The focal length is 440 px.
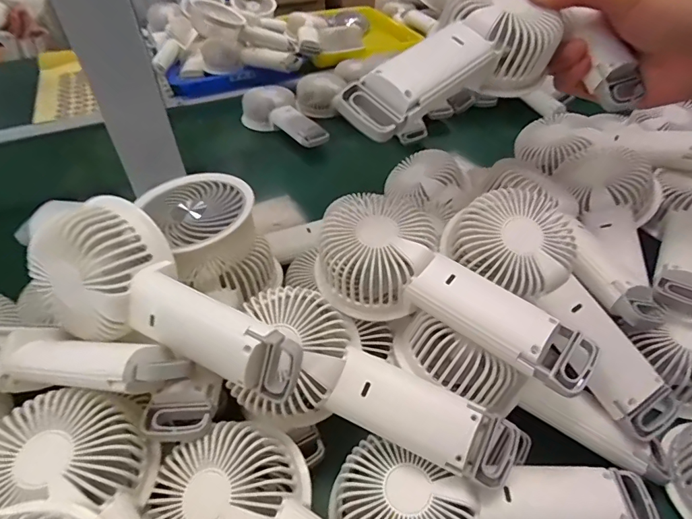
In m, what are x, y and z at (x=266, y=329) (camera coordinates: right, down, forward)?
(-0.043, 0.039, 0.239)

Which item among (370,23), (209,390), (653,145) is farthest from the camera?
(370,23)

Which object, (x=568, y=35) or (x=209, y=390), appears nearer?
(x=209, y=390)

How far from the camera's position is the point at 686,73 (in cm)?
29.2

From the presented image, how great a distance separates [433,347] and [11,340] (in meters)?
0.253

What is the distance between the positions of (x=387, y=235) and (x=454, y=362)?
9.1 cm

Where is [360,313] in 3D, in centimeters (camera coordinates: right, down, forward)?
(1.0, 3.6, 29.4)

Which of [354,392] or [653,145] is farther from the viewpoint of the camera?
[653,145]

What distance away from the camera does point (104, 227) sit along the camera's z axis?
257mm

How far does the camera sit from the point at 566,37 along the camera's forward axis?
306 millimetres

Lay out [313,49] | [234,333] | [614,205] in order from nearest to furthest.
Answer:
1. [234,333]
2. [614,205]
3. [313,49]

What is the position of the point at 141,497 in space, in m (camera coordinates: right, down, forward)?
(-0.114, 0.132, 0.244)

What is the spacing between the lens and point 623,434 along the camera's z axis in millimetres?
267

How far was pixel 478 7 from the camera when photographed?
28.4cm

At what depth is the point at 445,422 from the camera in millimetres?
246

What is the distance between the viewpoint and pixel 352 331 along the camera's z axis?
11.69 inches

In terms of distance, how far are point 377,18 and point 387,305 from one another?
3.012 ft

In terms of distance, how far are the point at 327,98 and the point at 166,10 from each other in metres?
0.492

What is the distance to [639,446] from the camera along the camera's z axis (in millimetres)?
265

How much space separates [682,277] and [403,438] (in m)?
0.242

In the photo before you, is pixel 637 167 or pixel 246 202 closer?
pixel 246 202

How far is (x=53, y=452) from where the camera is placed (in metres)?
0.228

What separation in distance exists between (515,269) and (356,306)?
108 millimetres
